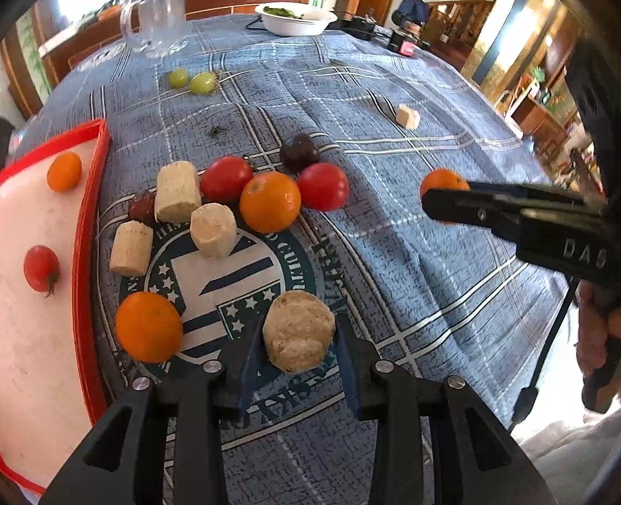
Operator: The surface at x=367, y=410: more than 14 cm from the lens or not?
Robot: No.
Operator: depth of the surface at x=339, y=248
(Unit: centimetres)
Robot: Approximately 14.5 cm.
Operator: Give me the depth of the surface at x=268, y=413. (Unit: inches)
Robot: Approximately 4.1 in.
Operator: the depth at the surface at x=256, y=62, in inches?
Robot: Approximately 9.7 in.
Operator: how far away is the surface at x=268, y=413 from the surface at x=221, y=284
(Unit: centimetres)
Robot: Approximately 7.5 cm.
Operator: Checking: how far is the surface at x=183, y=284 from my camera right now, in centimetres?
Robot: Approximately 12.4 cm.
